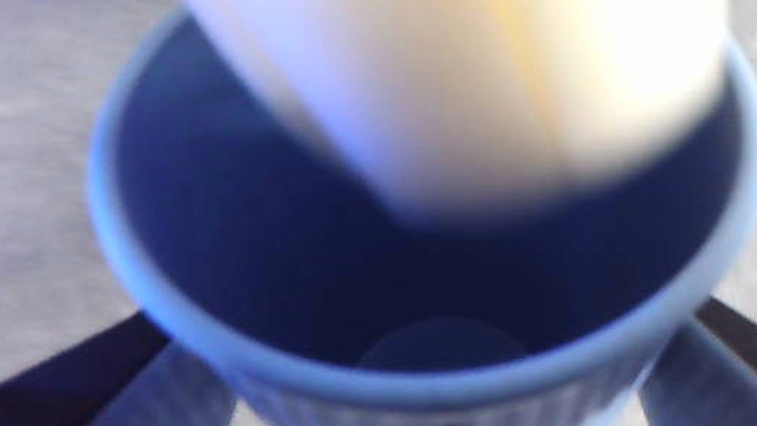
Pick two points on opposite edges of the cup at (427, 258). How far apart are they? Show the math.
True size ≈ 6.0 cm
Edge pixels: (100, 241), (721, 275)
Size in pixels = √((721 - 100)² + (275 - 241)²) = 622 px
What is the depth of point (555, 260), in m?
0.133
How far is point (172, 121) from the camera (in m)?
0.087
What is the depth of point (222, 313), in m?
0.097
